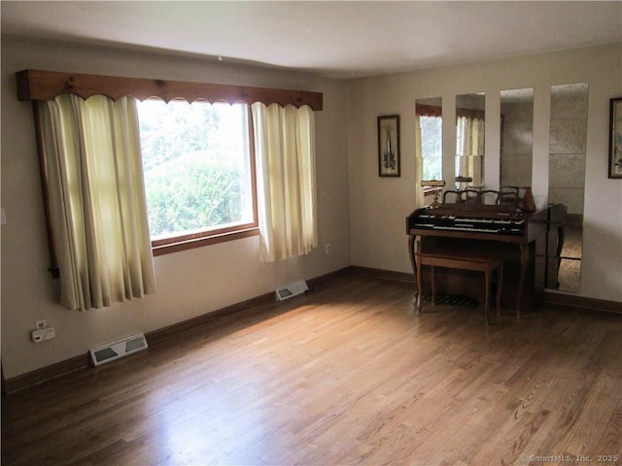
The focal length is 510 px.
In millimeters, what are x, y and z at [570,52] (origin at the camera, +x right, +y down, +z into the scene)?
(2190, -1518, 4324)

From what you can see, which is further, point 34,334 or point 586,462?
point 34,334

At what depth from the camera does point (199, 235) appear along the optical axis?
4.38 metres

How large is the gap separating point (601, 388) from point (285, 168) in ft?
10.2

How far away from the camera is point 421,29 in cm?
335

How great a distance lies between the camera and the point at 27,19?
2795mm

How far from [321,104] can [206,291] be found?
2225 millimetres

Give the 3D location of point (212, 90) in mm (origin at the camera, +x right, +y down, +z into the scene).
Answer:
(-815, -1176, 4242)

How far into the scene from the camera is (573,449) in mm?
2486

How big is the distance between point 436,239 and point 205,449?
312cm

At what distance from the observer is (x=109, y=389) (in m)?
3.31

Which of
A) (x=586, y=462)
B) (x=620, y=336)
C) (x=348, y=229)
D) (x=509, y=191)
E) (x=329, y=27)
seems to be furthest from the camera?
(x=348, y=229)

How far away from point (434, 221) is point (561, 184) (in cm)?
113

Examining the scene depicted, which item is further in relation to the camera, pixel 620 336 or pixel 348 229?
pixel 348 229

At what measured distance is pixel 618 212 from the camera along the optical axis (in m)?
4.25

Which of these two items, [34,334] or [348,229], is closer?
[34,334]

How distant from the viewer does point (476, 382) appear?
322 cm

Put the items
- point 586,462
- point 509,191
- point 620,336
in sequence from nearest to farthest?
1. point 586,462
2. point 620,336
3. point 509,191

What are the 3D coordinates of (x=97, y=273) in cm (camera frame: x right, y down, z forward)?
(-147, 28, 353)

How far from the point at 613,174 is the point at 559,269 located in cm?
94

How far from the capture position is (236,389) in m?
3.23

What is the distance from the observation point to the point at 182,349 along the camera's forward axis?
12.9 ft

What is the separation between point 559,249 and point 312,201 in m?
2.34
